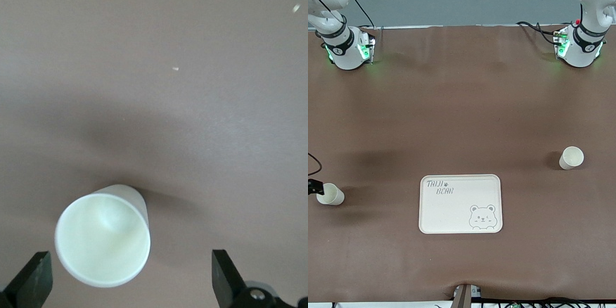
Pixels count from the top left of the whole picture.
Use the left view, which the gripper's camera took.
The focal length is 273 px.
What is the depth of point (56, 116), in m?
0.288
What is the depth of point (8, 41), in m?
0.283
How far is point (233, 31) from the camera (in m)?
0.265
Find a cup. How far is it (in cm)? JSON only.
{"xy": [103, 235], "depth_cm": 27.3}
